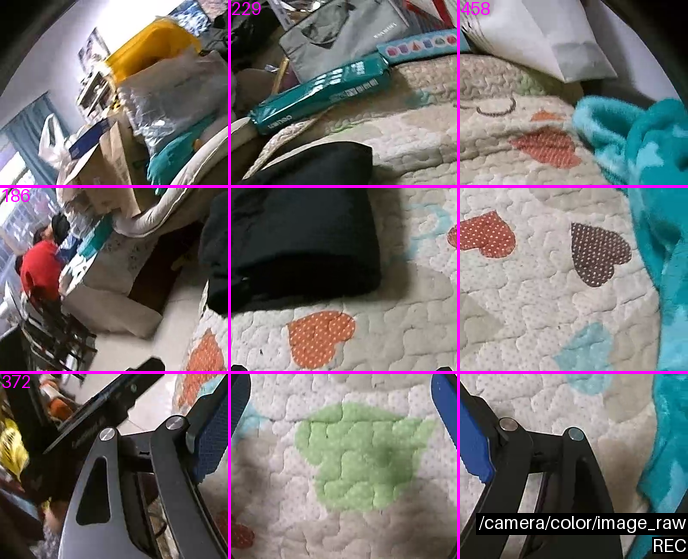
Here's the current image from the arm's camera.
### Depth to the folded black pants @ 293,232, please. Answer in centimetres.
21.3 cm

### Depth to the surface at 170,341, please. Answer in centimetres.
91.0 cm

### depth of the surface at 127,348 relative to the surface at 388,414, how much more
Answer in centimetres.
88.3 cm

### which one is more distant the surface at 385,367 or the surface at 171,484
the surface at 385,367

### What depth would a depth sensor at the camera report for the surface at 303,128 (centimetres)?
46.9 cm

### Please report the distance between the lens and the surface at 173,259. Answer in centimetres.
110.4 cm

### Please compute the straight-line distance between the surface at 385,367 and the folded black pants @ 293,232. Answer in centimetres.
12.9 cm

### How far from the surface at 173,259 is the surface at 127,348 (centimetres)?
55.5 cm

